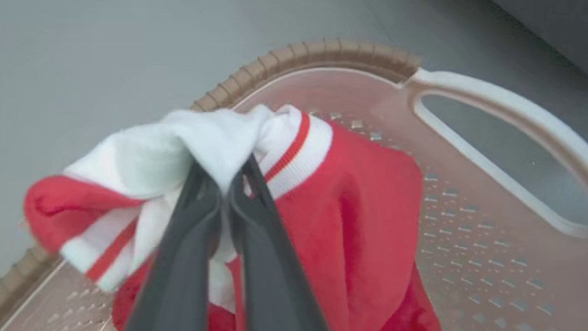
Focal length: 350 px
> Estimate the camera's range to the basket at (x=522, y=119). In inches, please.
5.9 inches
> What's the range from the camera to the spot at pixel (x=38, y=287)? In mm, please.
124 millimeters
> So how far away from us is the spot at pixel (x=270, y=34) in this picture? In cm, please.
34.3 centimeters
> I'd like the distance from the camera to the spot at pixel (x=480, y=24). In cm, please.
40.0 centimeters
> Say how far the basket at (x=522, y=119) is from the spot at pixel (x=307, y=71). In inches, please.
3.5 inches
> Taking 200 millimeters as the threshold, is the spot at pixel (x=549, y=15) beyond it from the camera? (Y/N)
Y
